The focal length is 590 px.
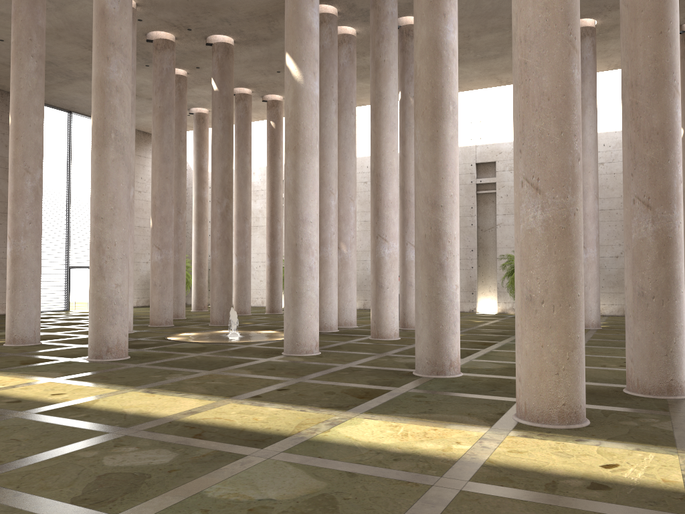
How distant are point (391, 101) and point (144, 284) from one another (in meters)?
23.8

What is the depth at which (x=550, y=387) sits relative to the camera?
685 centimetres

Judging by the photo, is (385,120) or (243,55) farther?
(243,55)

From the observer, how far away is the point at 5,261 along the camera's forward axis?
91.0ft

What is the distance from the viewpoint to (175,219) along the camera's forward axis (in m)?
24.8

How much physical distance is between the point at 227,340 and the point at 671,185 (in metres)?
11.6

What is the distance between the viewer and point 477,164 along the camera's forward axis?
96.5 ft

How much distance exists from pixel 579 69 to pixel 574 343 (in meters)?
3.25

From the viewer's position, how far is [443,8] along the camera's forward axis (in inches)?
413

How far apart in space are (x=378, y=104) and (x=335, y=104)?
293 cm

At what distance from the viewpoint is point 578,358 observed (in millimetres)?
6909

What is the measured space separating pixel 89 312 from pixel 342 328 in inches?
365

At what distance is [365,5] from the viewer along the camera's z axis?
19.1 meters

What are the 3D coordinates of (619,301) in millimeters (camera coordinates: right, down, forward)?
(12225, 1961, 26155)

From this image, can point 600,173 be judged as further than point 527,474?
Yes

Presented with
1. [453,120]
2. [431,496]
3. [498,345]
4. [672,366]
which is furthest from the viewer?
[498,345]

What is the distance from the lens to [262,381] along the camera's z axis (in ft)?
32.2

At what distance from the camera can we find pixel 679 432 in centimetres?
662

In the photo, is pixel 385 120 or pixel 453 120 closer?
pixel 453 120

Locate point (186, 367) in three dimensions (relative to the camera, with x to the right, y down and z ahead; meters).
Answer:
(-2.98, 2.12, 11.36)

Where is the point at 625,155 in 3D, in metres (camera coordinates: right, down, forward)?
(4.28, -1.53, 8.98)

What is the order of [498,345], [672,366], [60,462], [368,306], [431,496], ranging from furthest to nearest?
[368,306], [498,345], [672,366], [60,462], [431,496]

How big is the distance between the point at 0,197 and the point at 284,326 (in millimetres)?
20830
